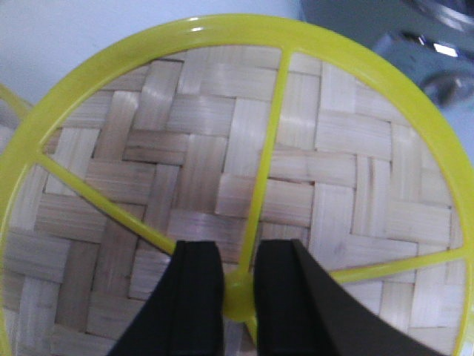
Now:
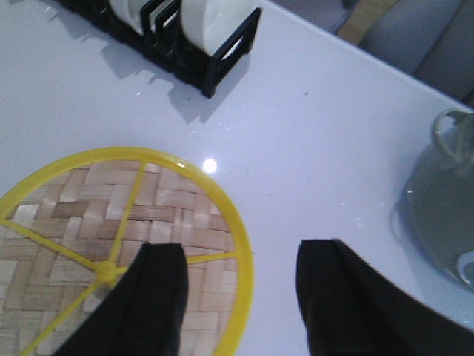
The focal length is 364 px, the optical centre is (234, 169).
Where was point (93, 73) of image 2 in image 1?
out of view
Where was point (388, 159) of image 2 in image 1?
out of view
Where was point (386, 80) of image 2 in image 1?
out of view
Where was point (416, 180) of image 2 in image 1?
out of view
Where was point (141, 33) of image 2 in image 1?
out of view
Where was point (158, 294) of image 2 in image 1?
on the gripper
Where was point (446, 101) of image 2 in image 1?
out of view
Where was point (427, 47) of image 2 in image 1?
out of view
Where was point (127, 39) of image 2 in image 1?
out of view
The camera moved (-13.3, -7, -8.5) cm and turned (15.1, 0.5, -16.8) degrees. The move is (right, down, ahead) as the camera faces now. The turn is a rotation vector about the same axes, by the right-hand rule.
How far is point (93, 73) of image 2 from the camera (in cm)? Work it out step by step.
Match in image 1: out of view, so can't triangulate
Depth by eye ≈ 51.5 cm
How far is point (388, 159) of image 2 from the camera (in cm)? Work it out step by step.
Match in image 1: out of view, so can't triangulate
Depth by eye ≈ 53.6 cm
